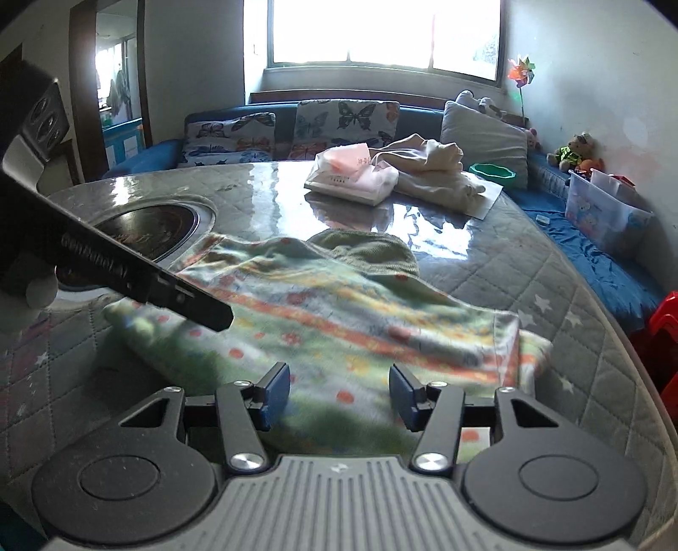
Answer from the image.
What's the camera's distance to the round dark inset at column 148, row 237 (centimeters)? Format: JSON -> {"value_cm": 36.2}
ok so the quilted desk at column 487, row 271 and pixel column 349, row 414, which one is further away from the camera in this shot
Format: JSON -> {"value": "quilted desk at column 487, row 271"}
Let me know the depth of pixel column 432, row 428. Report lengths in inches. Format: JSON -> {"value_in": 2.7}
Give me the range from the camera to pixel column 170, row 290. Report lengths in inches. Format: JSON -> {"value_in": 5.0}
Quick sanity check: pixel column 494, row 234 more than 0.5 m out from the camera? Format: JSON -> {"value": false}
